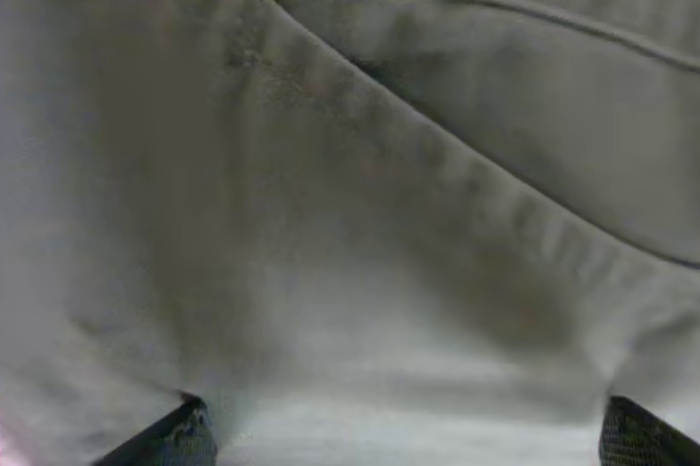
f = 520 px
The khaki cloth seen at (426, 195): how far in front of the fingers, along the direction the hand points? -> 35 millimetres
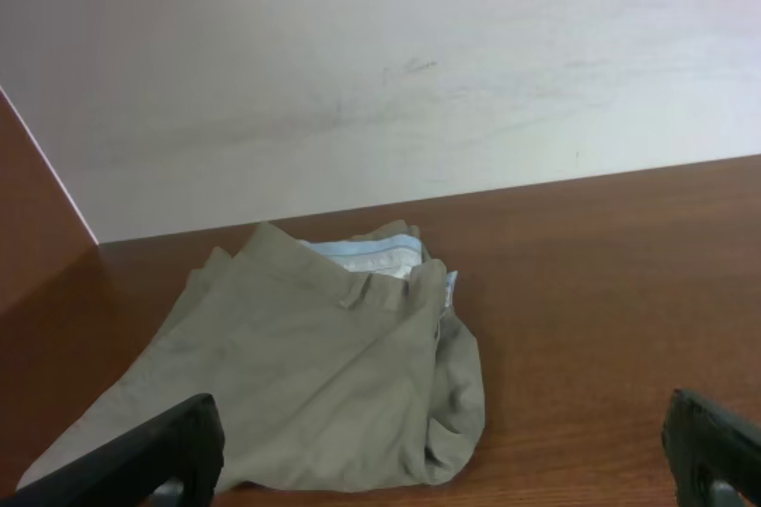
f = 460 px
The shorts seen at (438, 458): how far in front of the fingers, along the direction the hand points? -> 107 millimetres
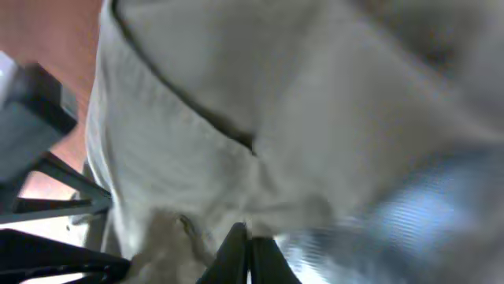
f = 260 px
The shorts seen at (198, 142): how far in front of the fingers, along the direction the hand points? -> 97 millimetres
